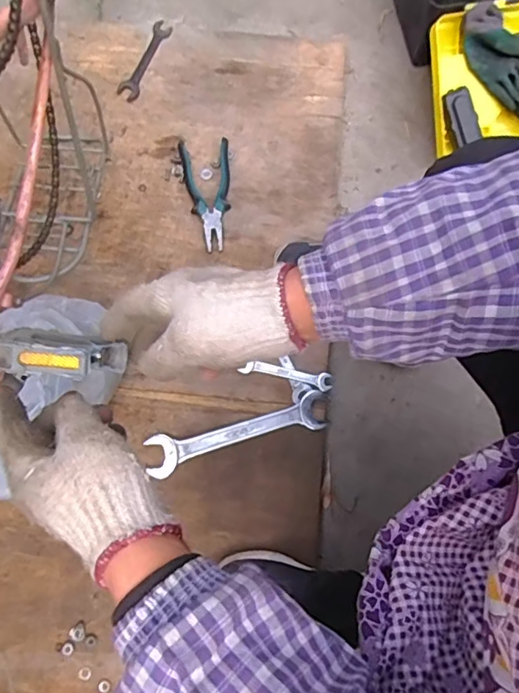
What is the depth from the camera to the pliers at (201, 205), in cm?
87.1
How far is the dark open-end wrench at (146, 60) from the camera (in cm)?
93.5
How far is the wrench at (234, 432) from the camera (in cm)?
79.1
